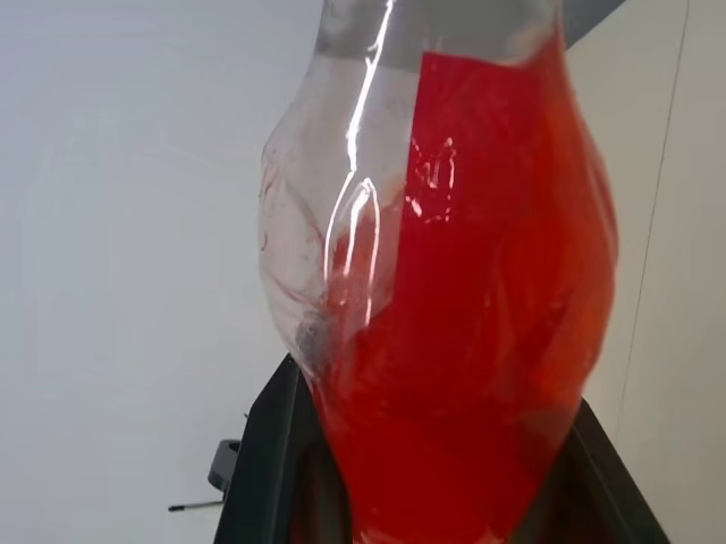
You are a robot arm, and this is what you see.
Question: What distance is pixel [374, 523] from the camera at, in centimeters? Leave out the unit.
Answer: 6.5

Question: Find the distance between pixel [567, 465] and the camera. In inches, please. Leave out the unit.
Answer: 2.6

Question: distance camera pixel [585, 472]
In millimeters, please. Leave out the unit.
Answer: 64

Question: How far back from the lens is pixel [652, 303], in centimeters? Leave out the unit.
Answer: 29.0

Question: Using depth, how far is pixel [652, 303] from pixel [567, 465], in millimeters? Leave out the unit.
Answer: 274

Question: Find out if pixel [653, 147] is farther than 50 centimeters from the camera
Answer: No

